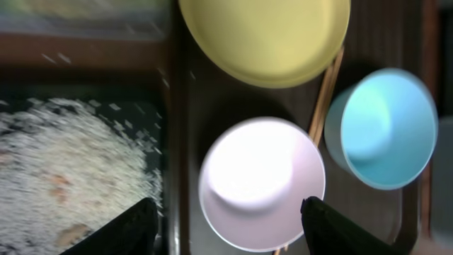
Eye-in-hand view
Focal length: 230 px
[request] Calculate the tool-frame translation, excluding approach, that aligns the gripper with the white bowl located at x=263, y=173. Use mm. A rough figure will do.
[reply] 39mm right; 85mm down
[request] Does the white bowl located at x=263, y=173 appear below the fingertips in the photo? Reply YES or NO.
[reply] NO
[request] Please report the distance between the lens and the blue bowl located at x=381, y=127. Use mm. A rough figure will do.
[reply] About 280mm
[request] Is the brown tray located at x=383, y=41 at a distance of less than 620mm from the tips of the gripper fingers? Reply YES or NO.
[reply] YES
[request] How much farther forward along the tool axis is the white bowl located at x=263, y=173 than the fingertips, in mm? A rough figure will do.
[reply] About 135mm
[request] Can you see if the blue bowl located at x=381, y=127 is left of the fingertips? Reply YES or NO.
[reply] NO
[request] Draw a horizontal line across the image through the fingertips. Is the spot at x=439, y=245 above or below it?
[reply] Below
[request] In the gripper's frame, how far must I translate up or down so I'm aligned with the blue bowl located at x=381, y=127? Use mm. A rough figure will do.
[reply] 51mm down
